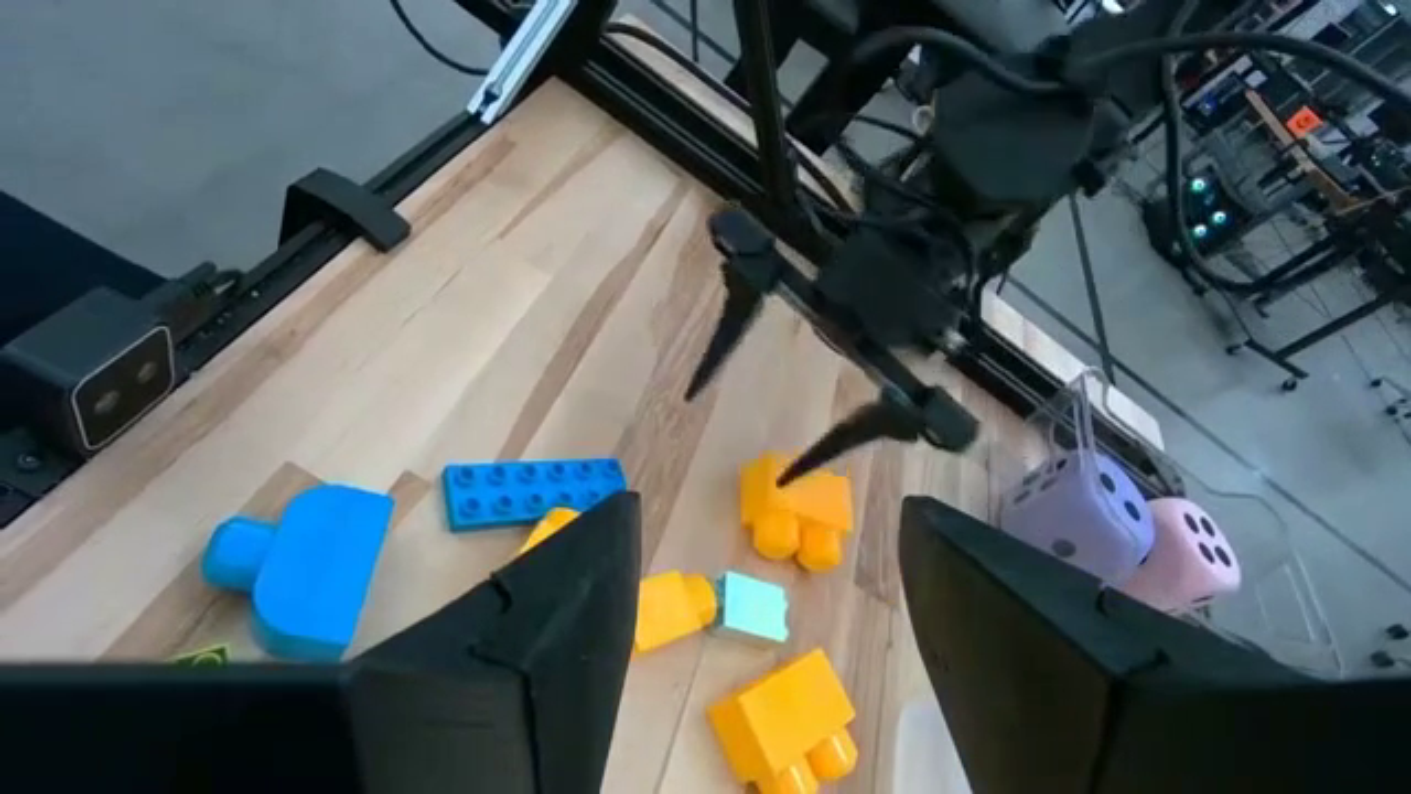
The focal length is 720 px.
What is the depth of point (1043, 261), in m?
3.49
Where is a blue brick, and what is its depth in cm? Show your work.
Location: (508, 492)
Edges: (447, 499), (622, 477)
Span in pixels = √((622 − 447)² + (499 − 477)²) = 176 px
True span ≈ 9.4 cm
Distance from the camera = focal length × true span ÷ span in pixels = 720 × 9.4 ÷ 176 = 38.5 cm
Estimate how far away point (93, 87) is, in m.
1.33
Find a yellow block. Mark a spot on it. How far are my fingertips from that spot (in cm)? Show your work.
Where the fingertips would meet: at (774, 522), depth ≈ 10.9 cm
Yellow block: at (673, 596), depth ≈ 35.0 cm
Forward = object depth − fingertip depth = 35.0 − 10.9 = 24.1 cm
Right of the fingertips ≈ -2.6 cm
Down from the fingertips ≈ 7.7 cm
Total distance = √(forward² + right² + down²) = √(24.1² + (-2.6)² + 7.7²) = 25.4 cm
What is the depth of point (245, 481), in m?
0.30
